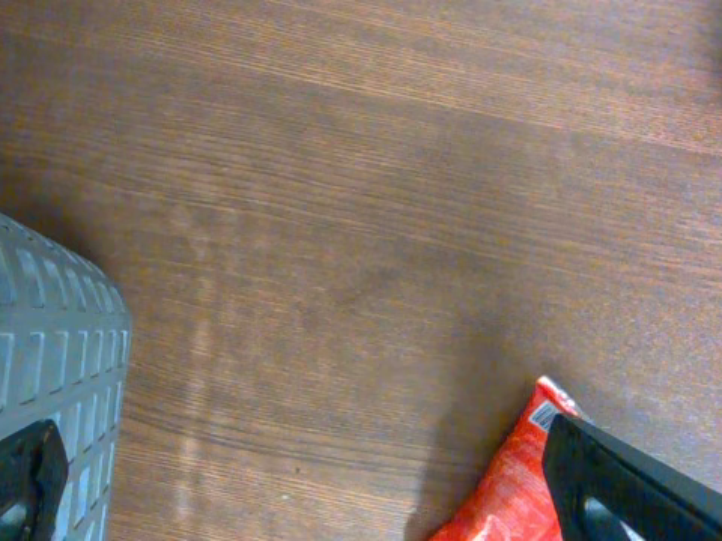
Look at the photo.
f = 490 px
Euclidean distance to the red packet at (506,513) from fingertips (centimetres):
27.1
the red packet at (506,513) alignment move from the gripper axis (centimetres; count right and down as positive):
12.4, 19.9
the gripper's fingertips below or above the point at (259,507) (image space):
above
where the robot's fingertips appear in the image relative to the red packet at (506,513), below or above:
above
